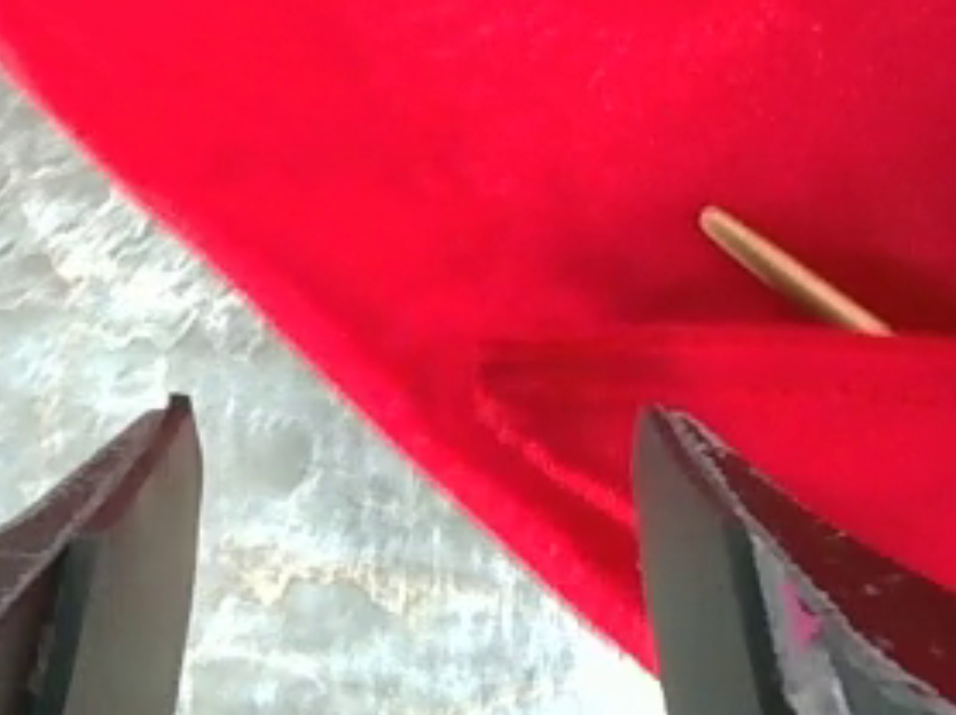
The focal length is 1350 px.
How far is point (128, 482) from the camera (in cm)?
11.9
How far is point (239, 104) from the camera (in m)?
0.217
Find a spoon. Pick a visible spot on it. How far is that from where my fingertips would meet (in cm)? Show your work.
Where the fingertips would meet: at (416, 445), depth ~ 14.9 cm
Spoon: at (785, 266), depth ~ 18.8 cm
Forward = object depth - fingertip depth = 18.8 - 14.9 = 3.9 cm
Right of the fingertips ~ 5.1 cm
Down from the fingertips ~ -2.0 cm
Straight-line distance = sqrt(forward**2 + right**2 + down**2) = sqrt(3.9**2 + 5.1**2 + (-2.0)**2) = 6.7 cm
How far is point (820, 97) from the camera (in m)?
0.186
